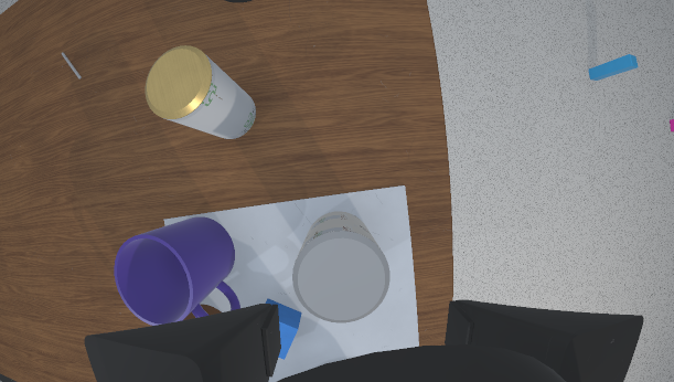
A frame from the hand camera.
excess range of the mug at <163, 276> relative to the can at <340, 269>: 8.2 cm.
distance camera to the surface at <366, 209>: 32.1 cm.
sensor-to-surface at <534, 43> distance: 114.2 cm.
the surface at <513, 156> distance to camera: 116.6 cm.
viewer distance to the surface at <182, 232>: 24.4 cm.
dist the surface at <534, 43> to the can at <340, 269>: 149.6 cm.
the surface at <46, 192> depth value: 31.7 cm.
